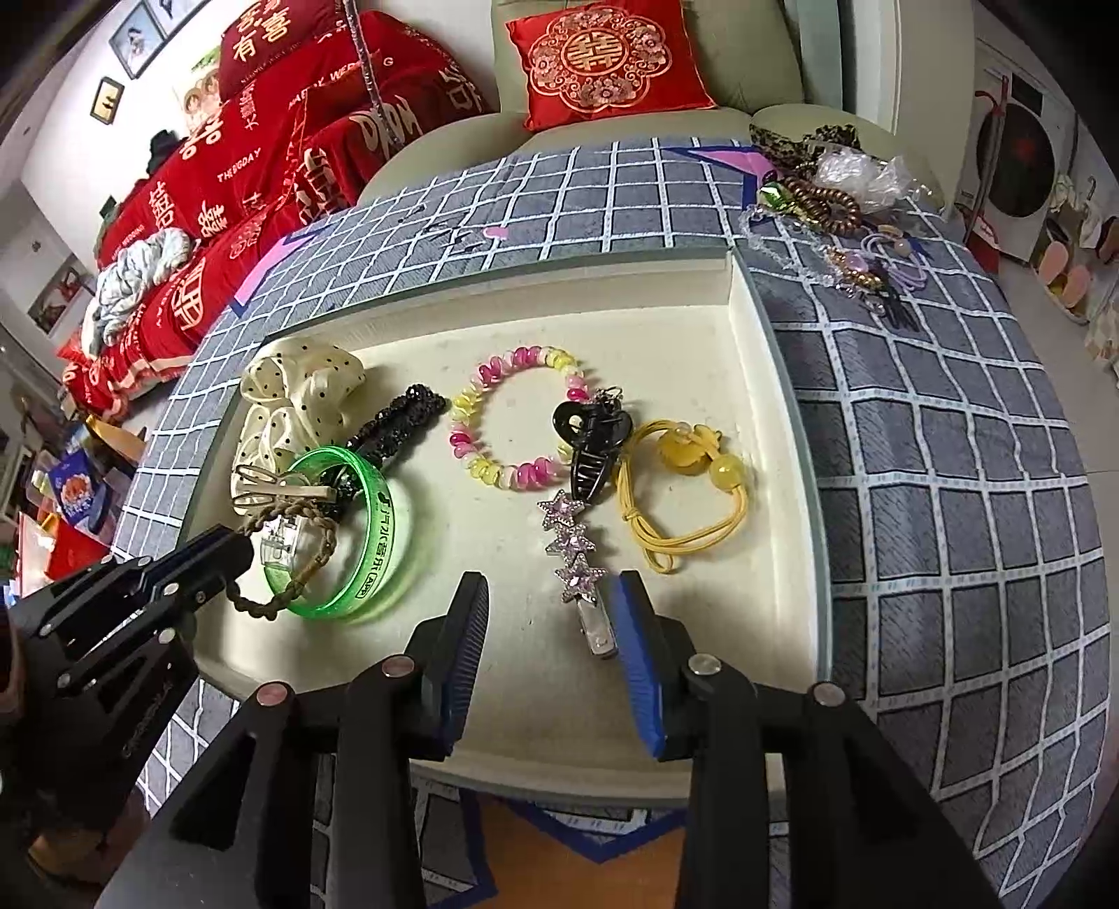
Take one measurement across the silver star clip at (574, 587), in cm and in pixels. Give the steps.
Physical size ≈ 1.5 cm
Edges: (564, 602), (590, 566)
Size in the image = √((590 − 564)² + (602 − 566)²) = 44 px
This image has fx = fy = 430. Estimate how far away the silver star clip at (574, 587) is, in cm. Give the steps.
Depth = focal length × physical size ÷ size in the image = 430 × 1.5 ÷ 44 = 14.7 cm
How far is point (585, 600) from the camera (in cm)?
14.2
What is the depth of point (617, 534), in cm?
15.3
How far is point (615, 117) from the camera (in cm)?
62.8
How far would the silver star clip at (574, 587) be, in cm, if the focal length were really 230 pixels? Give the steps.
Depth = focal length × physical size ÷ size in the image = 230 × 1.5 ÷ 44 = 7.8 cm
